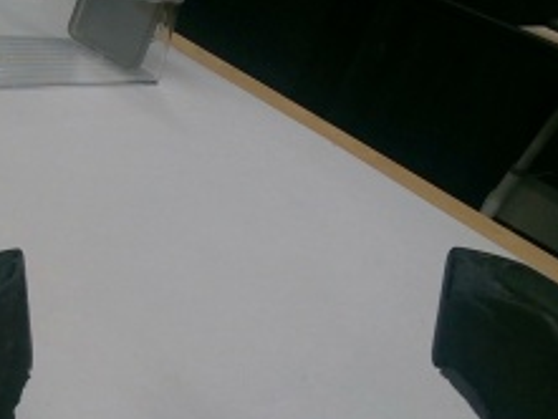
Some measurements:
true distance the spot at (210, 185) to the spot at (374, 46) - 52.1 inches
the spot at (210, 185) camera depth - 14.2 inches
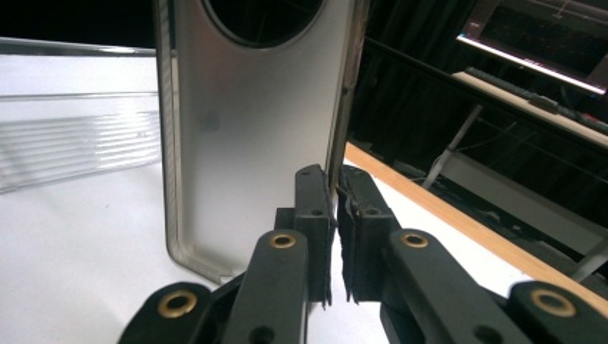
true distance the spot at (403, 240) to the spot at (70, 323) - 7.4 inches
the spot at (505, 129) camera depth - 63.7 inches
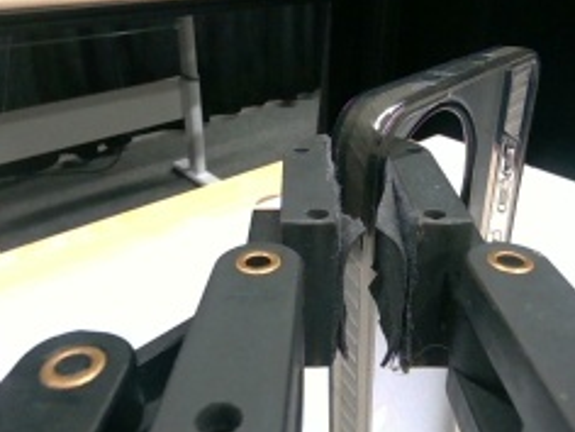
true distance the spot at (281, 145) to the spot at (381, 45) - 33.3 inches
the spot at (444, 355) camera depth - 3.6 inches
